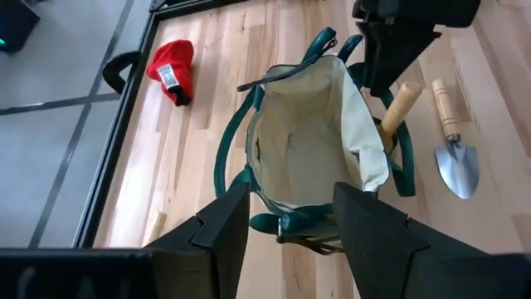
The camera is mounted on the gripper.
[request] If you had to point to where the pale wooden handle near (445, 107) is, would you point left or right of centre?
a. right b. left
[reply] a. right
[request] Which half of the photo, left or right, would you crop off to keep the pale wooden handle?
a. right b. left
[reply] b. left
